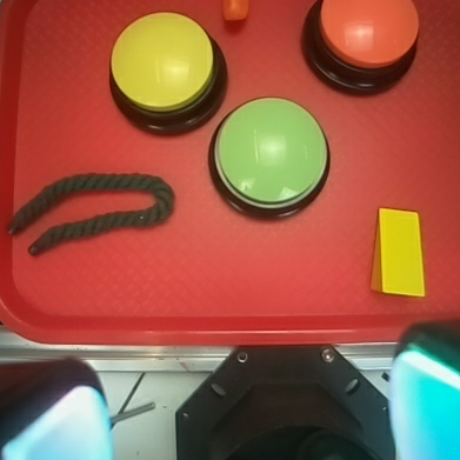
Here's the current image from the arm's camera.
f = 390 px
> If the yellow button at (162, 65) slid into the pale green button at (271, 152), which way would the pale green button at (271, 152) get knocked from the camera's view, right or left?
right
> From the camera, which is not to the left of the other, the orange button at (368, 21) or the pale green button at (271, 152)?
the orange button
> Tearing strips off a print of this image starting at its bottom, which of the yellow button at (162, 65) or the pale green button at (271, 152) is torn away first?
the pale green button
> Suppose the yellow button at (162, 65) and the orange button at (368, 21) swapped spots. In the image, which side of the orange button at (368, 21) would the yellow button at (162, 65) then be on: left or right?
right
